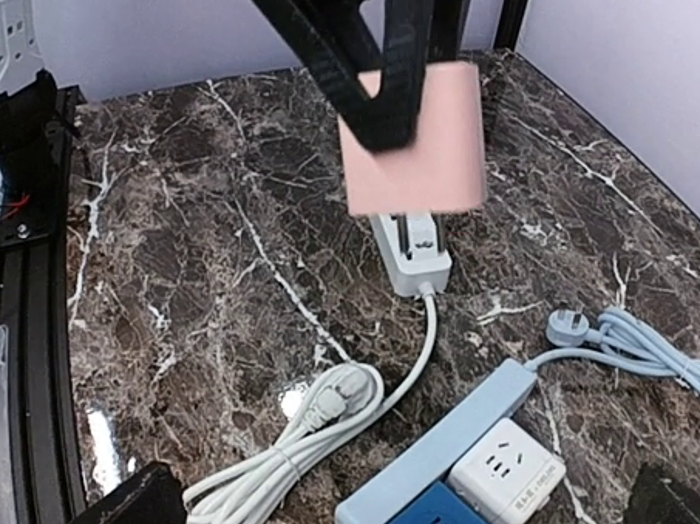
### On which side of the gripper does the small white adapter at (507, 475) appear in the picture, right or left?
right

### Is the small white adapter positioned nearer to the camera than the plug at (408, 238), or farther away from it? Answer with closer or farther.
closer

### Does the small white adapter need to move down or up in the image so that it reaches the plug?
up

